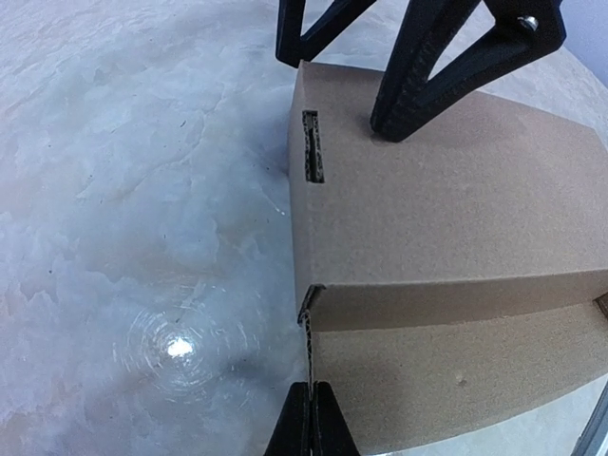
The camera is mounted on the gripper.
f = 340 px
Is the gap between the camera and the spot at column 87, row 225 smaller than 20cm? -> Yep
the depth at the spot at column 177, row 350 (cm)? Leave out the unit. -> 11.8
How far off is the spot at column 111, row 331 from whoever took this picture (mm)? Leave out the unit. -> 116
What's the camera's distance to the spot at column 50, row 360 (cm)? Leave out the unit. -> 10.5
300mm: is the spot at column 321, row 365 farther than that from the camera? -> Nope
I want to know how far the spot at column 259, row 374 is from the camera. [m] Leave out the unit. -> 0.119
